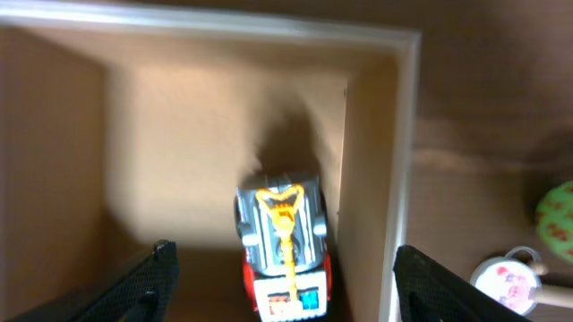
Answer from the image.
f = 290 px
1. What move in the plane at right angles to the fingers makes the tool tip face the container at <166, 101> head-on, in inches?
3.5 in to the left and 0.8 in up should do it.
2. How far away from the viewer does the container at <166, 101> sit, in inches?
I'd estimate 8.5 in.
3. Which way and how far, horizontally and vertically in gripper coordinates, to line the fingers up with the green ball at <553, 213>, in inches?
To center the green ball at <553, 213> on the tool axis, the gripper moves 7.7 in to the right and 2.0 in down.
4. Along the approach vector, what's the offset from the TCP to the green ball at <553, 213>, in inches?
4.1 in or so.
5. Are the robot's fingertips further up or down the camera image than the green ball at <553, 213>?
The robot's fingertips are further down in the camera image.
